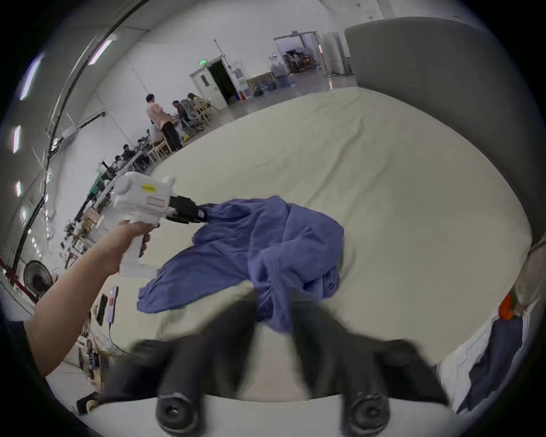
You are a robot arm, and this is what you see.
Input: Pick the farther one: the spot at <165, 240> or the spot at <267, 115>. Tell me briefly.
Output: The spot at <267, 115> is further.
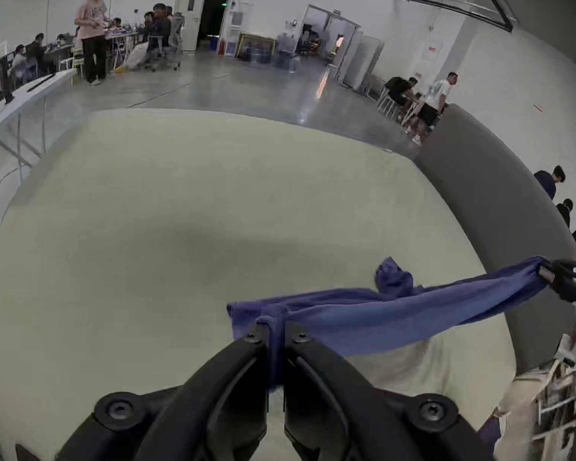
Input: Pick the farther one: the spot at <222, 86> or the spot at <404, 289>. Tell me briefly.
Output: The spot at <222, 86> is further.
